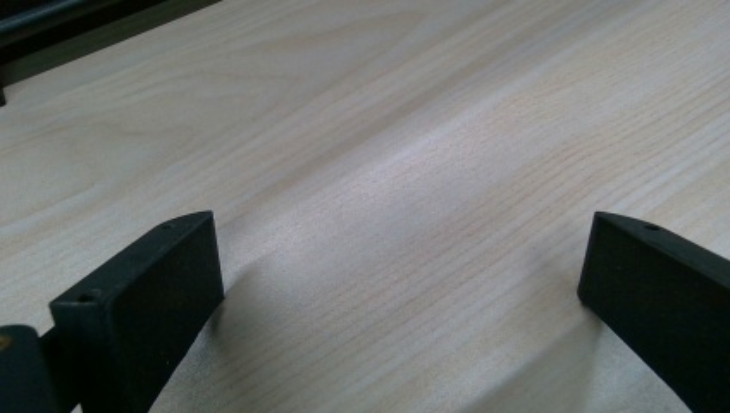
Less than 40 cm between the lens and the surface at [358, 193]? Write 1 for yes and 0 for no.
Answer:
1
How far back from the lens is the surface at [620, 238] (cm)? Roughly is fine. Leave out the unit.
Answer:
9
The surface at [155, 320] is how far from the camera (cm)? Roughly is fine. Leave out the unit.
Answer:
7
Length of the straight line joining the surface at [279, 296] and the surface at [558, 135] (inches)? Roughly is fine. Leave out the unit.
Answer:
6
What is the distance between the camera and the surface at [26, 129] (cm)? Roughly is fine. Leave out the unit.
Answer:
18
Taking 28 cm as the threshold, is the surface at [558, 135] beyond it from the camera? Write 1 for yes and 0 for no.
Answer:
0
